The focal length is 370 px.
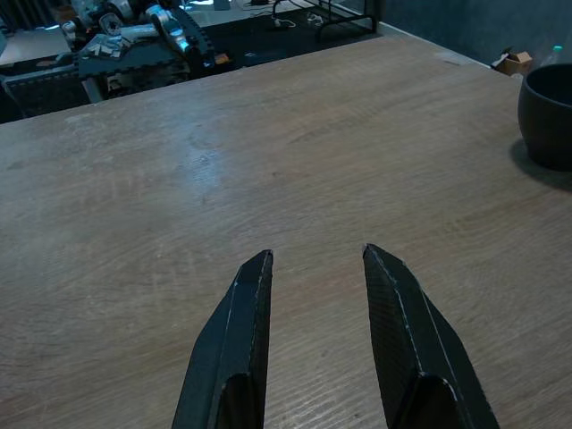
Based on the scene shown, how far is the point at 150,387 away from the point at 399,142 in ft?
1.002

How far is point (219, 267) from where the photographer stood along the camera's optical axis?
0.888ft

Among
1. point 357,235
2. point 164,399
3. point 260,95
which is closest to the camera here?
point 164,399

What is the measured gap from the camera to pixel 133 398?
20.7 cm

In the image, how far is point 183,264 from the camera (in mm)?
276

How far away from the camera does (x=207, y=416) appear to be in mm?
61

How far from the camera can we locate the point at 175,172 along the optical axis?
367mm

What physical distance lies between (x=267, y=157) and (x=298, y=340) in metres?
0.203

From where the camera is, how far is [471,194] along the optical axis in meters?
0.307

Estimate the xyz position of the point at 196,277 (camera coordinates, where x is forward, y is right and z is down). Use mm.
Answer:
(266, -67, 45)

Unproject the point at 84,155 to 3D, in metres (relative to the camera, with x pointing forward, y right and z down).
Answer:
(0.406, -0.226, -0.066)

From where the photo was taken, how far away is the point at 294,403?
0.195 meters

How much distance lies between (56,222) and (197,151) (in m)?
0.147

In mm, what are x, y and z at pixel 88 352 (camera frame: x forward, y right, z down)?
(230, -126, 86)

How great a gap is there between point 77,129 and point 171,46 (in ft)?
3.307

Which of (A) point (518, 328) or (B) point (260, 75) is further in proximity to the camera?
(B) point (260, 75)

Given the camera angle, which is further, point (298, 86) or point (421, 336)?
point (298, 86)

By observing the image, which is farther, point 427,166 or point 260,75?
point 260,75

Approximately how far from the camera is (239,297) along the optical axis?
80 millimetres

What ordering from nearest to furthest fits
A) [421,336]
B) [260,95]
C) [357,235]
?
[421,336], [357,235], [260,95]

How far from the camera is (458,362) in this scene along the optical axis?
0.068 meters

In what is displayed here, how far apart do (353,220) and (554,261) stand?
0.140 metres

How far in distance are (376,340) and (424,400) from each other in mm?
23
